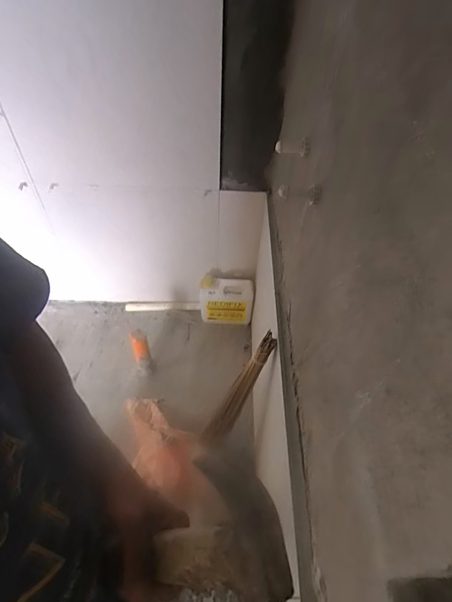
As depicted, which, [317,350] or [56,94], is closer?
[317,350]

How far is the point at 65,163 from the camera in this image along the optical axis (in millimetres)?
1214

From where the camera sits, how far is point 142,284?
166.7 centimetres

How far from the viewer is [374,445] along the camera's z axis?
0.38m

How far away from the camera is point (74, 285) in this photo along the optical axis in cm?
167.0

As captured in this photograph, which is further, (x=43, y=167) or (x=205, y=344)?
(x=205, y=344)

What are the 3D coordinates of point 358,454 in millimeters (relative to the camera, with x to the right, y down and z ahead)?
(151, 175, 425)

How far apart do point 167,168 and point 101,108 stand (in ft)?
0.83

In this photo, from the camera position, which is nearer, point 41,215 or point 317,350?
point 317,350

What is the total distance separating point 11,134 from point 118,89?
0.37m

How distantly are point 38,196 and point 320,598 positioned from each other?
4.462ft

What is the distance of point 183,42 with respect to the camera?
0.93 metres

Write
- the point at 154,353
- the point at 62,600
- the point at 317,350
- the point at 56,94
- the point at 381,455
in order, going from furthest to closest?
the point at 154,353 → the point at 56,94 → the point at 317,350 → the point at 381,455 → the point at 62,600

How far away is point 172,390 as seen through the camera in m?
1.46

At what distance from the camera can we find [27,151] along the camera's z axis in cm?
117.2

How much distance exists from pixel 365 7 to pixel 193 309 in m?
1.30

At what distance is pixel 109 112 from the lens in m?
1.10

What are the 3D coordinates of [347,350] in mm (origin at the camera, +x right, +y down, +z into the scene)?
(153, 63, 470)

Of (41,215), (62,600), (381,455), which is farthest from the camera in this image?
(41,215)

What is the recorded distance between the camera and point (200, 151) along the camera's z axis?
3.848ft

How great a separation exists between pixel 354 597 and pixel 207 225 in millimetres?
1153

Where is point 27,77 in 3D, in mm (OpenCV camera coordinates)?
(-549, -618, 1030)

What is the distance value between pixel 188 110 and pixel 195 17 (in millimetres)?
234
